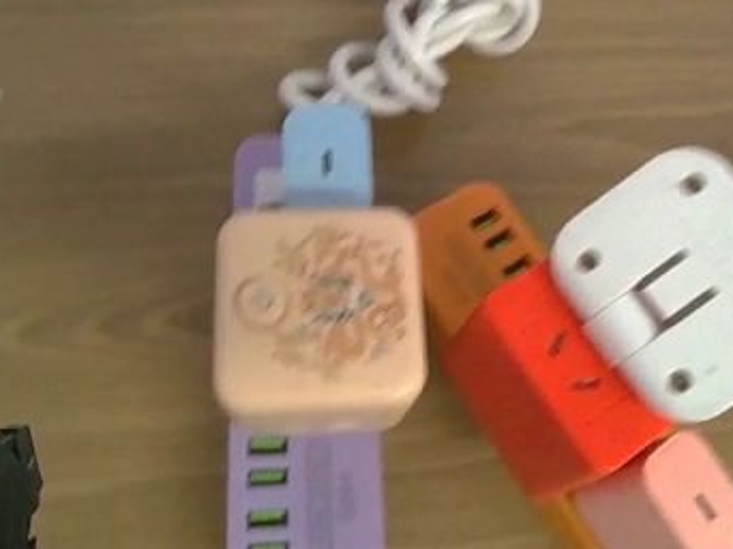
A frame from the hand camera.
Is a right pan the correct fix for the plug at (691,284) being off-centre?
Answer: Yes.
If the plug were dragged vertically to the bottom of the photo, would the bottom-left quarter contain it?
Answer: No.
